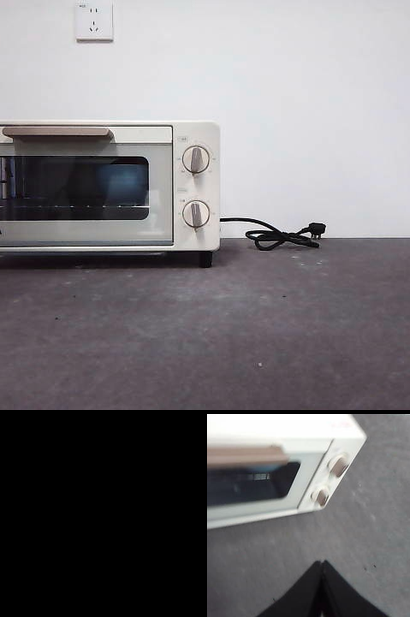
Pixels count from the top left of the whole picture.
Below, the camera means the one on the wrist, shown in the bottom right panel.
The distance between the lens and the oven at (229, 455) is 321 mm.
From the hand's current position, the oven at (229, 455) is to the left.
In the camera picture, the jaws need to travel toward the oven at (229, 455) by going up.
